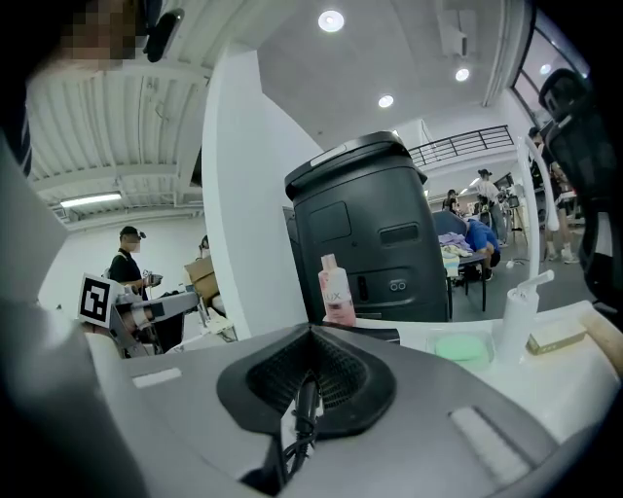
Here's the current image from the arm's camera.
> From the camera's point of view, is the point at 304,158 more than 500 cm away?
no
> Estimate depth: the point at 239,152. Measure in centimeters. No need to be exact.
approximately 44 cm
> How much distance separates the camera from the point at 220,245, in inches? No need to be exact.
approximately 16 in
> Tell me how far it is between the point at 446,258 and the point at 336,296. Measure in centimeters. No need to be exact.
approximately 118 cm
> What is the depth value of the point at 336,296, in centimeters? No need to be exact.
approximately 31 cm
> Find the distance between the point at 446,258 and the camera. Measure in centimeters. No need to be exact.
approximately 91 cm
